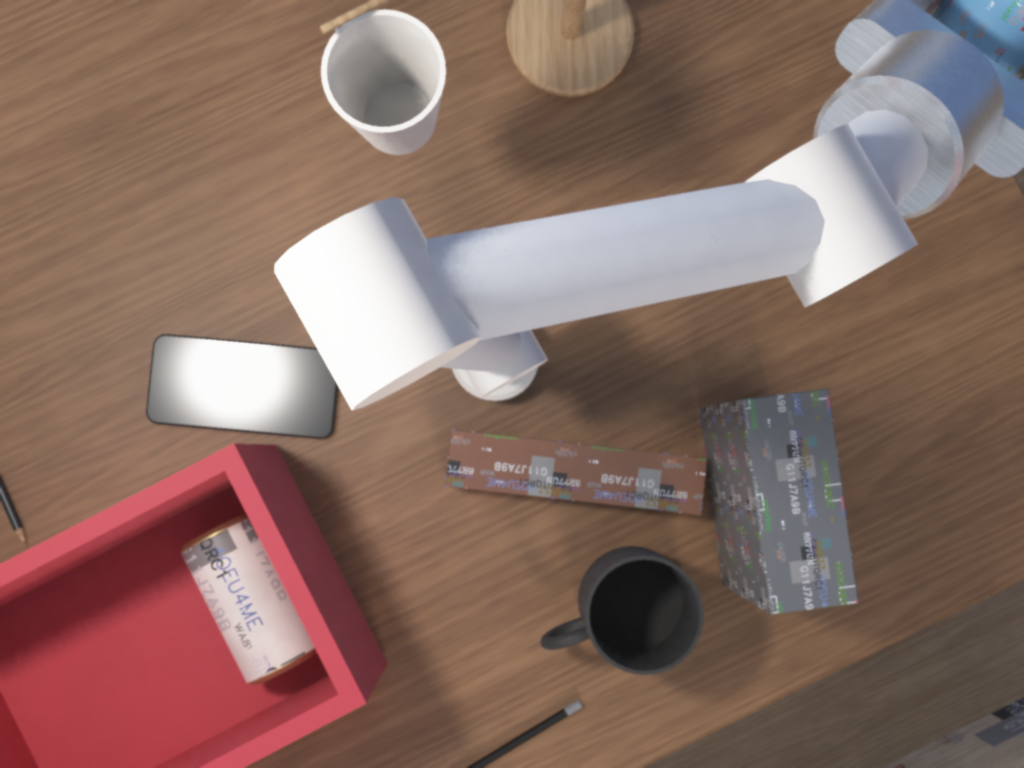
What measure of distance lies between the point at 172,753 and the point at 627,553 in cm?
40.2

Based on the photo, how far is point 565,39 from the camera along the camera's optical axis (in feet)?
3.600

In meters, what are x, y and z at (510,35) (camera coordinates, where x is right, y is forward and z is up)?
(-0.001, 1.097, 0.285)

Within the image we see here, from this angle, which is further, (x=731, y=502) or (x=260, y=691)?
(x=260, y=691)

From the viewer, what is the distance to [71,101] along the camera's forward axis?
1107 mm

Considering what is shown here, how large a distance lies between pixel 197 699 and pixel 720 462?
460 mm

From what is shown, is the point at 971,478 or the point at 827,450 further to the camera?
the point at 971,478

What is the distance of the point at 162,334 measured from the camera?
1.091 meters

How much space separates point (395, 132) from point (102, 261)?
40.7 centimetres

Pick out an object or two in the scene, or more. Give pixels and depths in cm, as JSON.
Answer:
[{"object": "cup", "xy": [386, 79], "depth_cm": 89.2}, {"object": "mug", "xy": [634, 612], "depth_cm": 108.4}]

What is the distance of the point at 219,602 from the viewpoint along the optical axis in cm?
102.4

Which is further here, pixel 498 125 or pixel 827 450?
pixel 498 125

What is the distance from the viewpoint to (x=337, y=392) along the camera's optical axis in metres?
1.093

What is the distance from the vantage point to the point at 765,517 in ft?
2.928

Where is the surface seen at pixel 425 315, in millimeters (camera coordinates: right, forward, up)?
(-30, 469, 24)

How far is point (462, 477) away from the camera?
3.452 feet

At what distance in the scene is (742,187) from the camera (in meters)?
0.546

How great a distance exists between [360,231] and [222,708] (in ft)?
2.336
